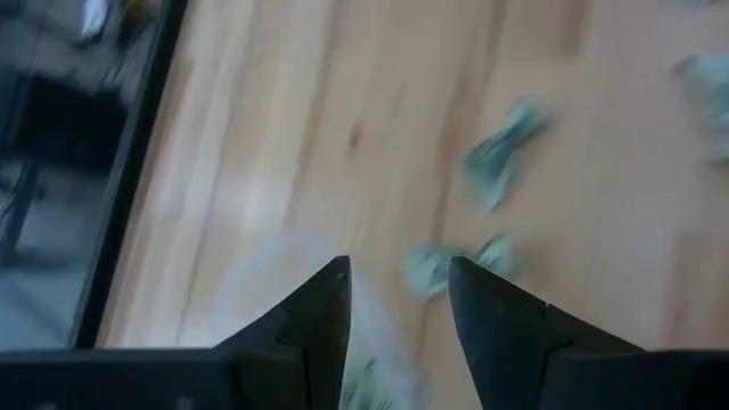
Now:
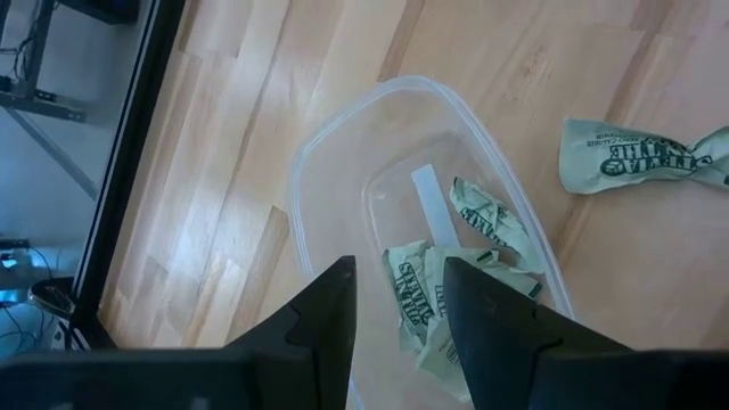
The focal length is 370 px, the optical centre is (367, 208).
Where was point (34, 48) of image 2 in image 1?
[17, 212]
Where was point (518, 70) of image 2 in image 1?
[374, 209]
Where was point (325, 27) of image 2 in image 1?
[243, 190]
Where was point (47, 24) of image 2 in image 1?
[31, 188]
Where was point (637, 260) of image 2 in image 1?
hidden
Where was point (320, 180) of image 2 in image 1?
[250, 313]
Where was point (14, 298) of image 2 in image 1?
out of view
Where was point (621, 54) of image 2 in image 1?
[432, 192]
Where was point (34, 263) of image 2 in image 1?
out of view
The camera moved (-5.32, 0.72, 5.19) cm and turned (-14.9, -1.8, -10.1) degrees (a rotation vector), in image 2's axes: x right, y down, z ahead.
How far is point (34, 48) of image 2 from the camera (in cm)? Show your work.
Match in image 1: (17, 212)
Lens distortion: small
Without the rotation = (17, 212) rotated by (14.9, 1.8, 10.1) degrees = (34, 52)
Disparity in y = 52 - 48 = 4 px, too small to triangulate
Estimated depth ≈ 215.3 cm
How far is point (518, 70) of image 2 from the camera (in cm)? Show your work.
Match in image 1: (374, 209)
Lens distortion: small
Without the rotation = (374, 209) rotated by (14.9, 1.8, 10.1) degrees = (394, 113)
Disparity in x = 394 - 518 = -124 px
Pixels from centre = 394 - 367 = 27 px
Depth = (focal length · move right - pixels from centre · move ahead) / disparity = (370 · (-5.32) - 27 · 5.19) / (-124) = (-1968.4 - 140.13) / (-124) = -2108.53 / (-124) = 17.0 cm
